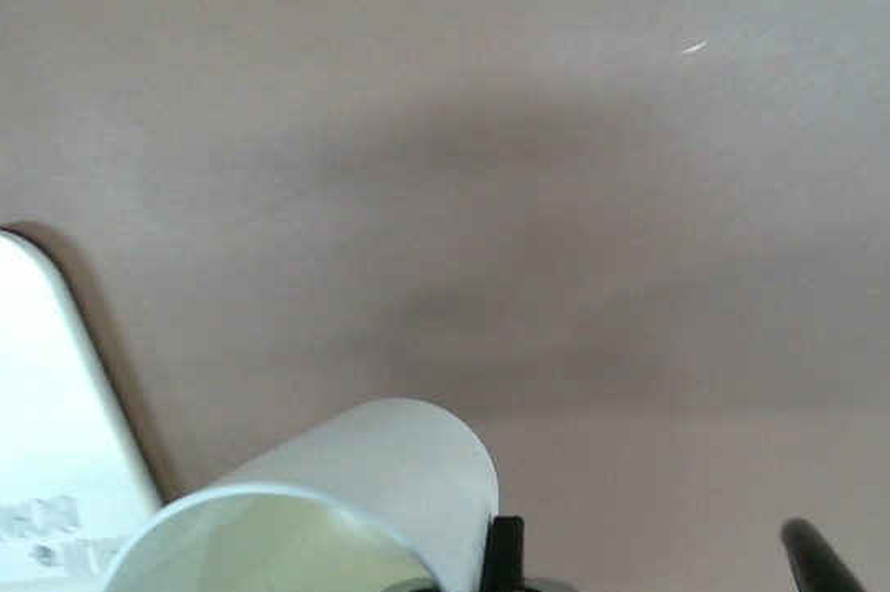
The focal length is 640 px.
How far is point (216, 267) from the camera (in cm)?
29.3
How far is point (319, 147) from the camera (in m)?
0.27
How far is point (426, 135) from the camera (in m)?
0.26
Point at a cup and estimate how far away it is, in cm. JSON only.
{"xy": [380, 499], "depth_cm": 12.7}
